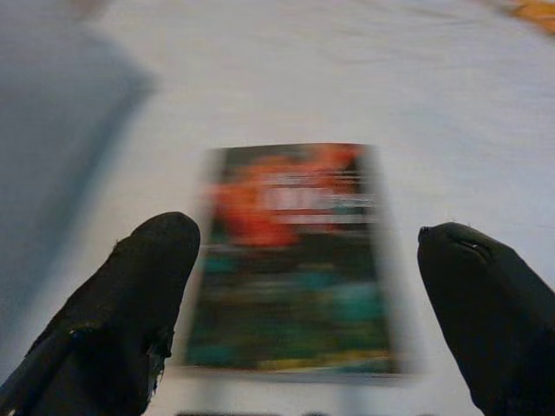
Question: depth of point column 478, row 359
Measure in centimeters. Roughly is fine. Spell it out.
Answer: Seven centimetres.

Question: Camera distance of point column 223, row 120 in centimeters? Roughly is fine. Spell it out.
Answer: Forty-one centimetres.

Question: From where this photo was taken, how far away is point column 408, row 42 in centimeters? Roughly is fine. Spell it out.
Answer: Fifty-six centimetres.

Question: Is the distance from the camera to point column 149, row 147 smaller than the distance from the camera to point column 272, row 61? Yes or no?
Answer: Yes.

